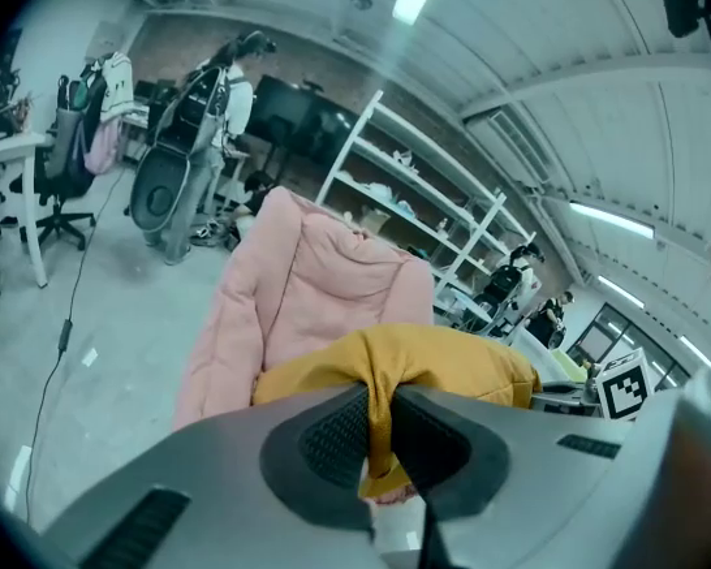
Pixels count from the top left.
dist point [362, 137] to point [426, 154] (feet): 2.8
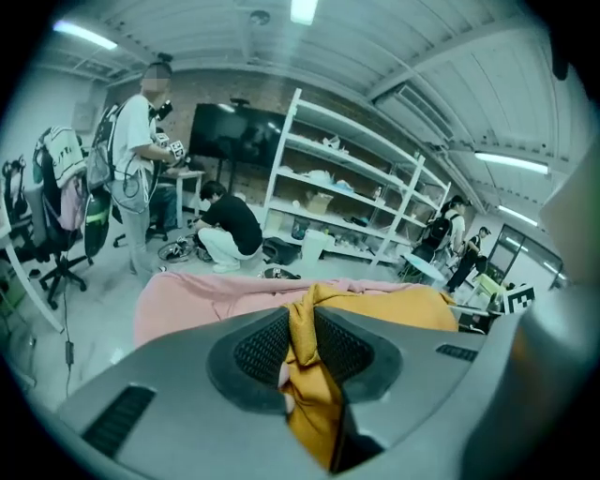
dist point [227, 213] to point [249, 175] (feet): 4.0
